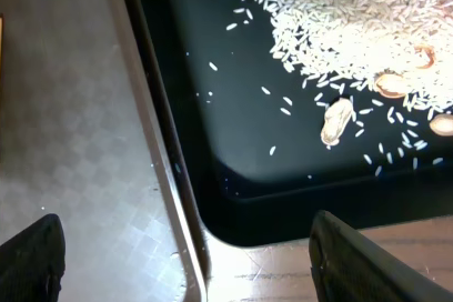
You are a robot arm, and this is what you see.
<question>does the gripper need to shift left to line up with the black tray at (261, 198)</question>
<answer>nope</answer>
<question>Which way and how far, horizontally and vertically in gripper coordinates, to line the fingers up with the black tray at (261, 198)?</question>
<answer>right 51 millimetres, down 72 millimetres</answer>
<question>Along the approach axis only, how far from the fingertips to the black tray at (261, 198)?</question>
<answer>113 millimetres</answer>
